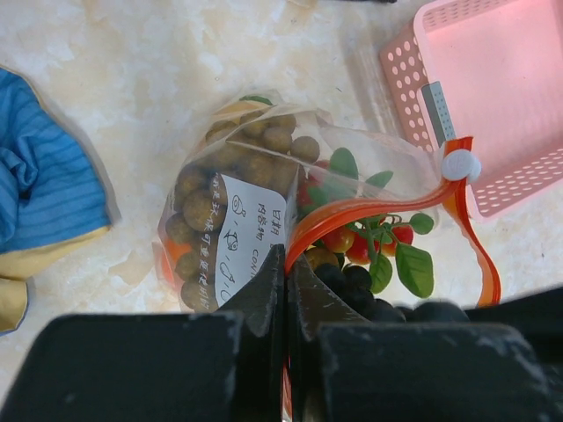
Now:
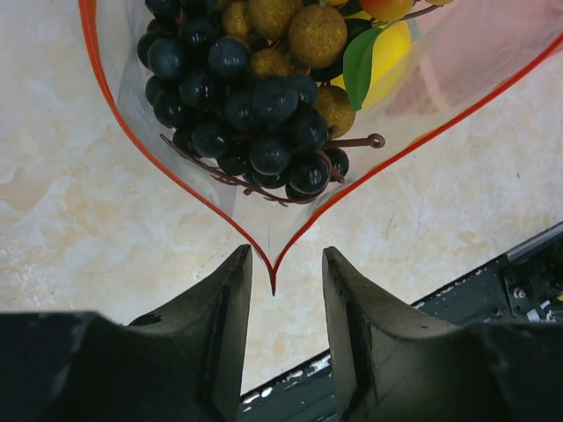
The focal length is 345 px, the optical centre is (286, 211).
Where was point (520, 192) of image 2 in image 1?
[544, 271]
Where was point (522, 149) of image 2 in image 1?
[547, 232]
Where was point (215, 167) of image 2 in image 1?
moved
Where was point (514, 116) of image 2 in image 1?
[541, 203]
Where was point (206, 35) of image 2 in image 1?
moved
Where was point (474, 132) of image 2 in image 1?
[504, 217]
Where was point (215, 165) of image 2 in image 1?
moved
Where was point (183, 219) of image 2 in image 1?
hidden
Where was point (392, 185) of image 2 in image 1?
hidden
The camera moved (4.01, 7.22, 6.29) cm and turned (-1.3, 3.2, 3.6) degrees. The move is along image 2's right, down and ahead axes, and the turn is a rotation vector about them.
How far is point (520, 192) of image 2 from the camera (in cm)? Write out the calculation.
In image 1: (544, 271)
Lens distortion: small
With the camera's turn undone = (544, 271) rotated by (1.3, -3.2, -3.6) degrees = (517, 246)
Parallax in y = 246 − 192 = 54 px
Pixels from centre = 246 − 211 = 35 px
Depth = (focal length × move down − pixels from centre × move ahead) ÷ parallax = (345 × 7.22 − 35 × 6.29) ÷ 54 = (2490.9 − 220.15) ÷ 54 = 2270.75 ÷ 54 = 42.1 cm
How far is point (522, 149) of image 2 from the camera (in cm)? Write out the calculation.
In image 1: (547, 232)
Lens distortion: small
With the camera's turn undone = (547, 232) rotated by (1.3, -3.2, -3.6) degrees = (518, 208)
Parallax in y = 208 − 149 = 59 px
Pixels from centre = 208 − 211 = -3 px
Depth = (focal length × move down − pixels from centre × move ahead) ÷ parallax = (345 × 7.22 − (-3) × 6.29) ÷ 59 = (2490.9 − (-18.87)) ÷ 59 = 2509.77 ÷ 59 = 42.5 cm
